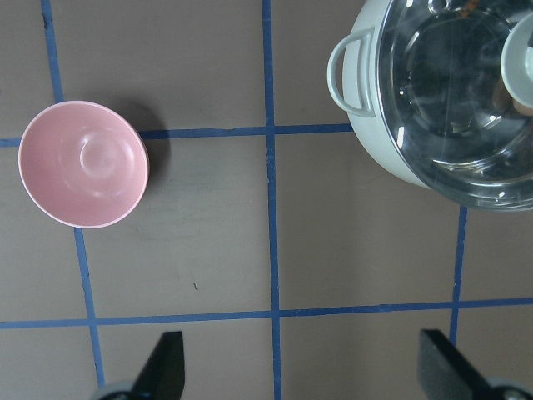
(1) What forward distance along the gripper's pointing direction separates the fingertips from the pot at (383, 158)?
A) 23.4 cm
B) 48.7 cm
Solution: A
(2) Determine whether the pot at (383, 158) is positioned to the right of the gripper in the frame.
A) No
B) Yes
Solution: B
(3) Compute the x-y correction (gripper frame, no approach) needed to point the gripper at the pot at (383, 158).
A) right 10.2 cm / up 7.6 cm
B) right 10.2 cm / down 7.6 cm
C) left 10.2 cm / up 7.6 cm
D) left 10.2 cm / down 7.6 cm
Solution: A
